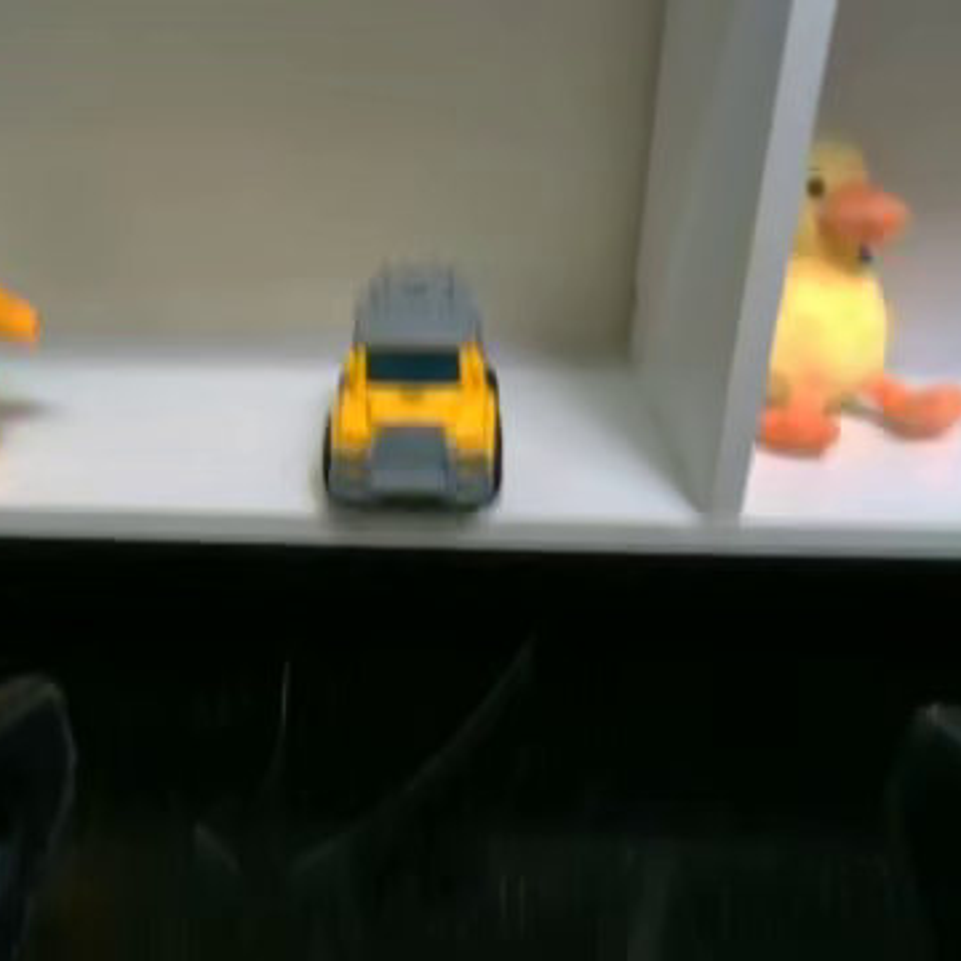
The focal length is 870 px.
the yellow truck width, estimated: 0.054 m
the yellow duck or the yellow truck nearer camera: the yellow truck
